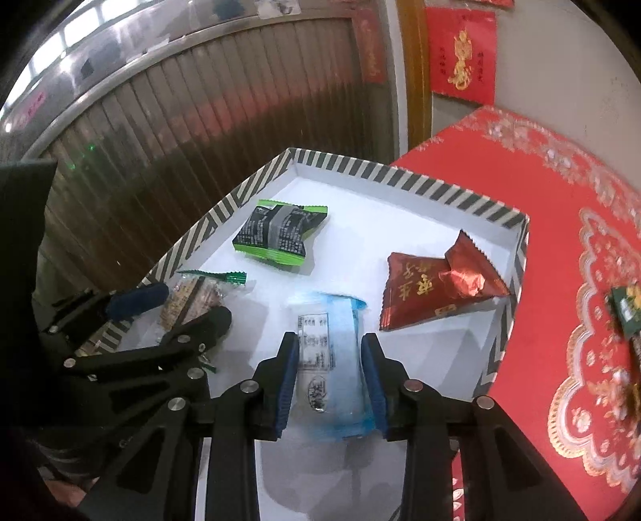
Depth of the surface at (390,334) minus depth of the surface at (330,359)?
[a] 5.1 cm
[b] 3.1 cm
b
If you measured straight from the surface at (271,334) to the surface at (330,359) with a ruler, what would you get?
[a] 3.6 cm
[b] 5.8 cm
b
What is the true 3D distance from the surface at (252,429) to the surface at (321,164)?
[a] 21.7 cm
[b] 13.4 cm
a
